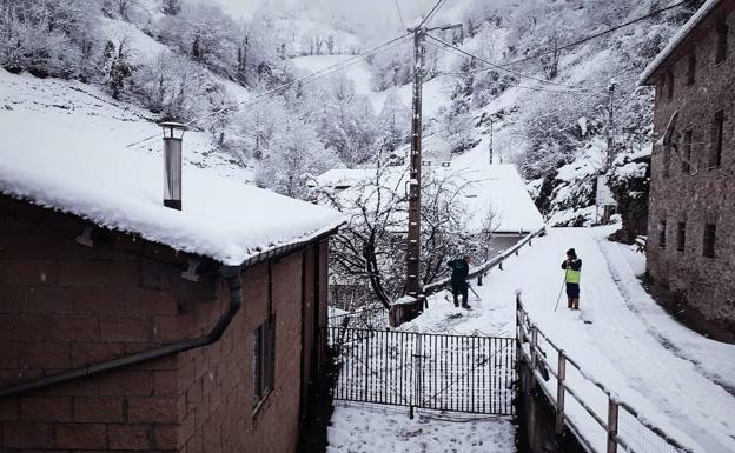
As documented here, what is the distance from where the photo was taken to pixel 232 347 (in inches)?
181

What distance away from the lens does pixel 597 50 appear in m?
57.4

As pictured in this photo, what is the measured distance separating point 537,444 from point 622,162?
23.3 metres

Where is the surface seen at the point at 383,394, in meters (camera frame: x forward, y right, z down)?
(9.56, 0.33, 3.54)

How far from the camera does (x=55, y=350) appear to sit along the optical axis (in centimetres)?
331

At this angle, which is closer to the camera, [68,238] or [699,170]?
[68,238]

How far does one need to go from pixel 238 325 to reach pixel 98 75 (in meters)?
59.2

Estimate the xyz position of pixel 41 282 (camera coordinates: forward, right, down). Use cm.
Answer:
(330, -237, 41)

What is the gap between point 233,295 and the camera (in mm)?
3234

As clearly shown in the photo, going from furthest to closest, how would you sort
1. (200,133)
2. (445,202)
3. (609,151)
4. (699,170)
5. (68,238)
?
(200,133) → (609,151) → (445,202) → (699,170) → (68,238)

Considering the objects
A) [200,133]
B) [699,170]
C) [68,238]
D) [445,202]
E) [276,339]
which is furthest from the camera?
[200,133]

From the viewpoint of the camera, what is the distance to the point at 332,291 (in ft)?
69.5

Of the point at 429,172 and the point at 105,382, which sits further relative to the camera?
the point at 429,172

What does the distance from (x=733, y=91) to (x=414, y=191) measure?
8415 mm

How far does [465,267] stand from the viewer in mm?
12734

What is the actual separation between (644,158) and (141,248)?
1016 inches

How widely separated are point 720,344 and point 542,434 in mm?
7020

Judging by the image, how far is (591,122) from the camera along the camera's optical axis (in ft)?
145

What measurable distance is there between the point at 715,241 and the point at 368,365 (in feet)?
31.8

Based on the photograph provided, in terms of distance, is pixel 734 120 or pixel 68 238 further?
pixel 734 120

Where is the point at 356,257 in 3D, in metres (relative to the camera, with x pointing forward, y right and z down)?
(14.96, -0.37, 1.01)

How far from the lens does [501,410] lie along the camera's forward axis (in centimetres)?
880

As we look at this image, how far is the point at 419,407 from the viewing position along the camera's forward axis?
8883 mm
